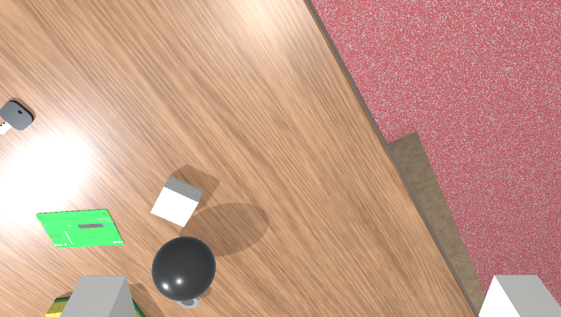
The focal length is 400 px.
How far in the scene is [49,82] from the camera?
1.152 feet

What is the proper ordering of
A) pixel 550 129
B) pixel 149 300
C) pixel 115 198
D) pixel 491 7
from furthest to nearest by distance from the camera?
pixel 550 129 > pixel 491 7 > pixel 149 300 > pixel 115 198

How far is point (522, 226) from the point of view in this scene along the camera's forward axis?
4.385ft

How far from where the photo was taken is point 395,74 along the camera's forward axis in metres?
1.074

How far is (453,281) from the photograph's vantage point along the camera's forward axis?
0.457 meters

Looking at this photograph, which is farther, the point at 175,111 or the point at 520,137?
the point at 520,137

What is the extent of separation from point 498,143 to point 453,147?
125mm

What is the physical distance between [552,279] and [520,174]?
20.91 inches

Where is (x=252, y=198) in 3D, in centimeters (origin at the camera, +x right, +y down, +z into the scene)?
(-2.9, 4.1, 40.9)

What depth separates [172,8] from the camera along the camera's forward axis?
0.308 m

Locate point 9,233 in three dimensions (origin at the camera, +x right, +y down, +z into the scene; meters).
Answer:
(-0.315, 0.087, 0.465)

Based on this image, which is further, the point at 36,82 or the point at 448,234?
the point at 448,234

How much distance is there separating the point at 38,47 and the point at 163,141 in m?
0.127

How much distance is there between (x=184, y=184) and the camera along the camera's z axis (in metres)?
0.401

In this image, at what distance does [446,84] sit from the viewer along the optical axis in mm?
1078

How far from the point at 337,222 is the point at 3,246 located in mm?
398

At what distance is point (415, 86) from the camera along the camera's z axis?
1.088m
